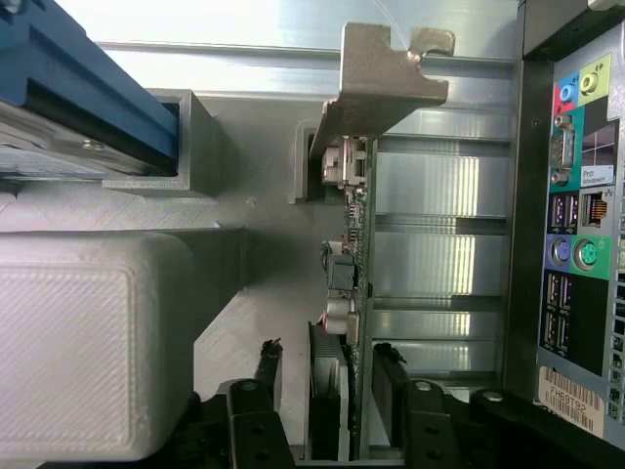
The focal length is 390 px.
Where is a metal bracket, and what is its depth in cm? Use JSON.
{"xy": [383, 83], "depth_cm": 6.5}
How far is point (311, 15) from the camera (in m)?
0.187
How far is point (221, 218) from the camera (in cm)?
18.6
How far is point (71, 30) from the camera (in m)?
0.079
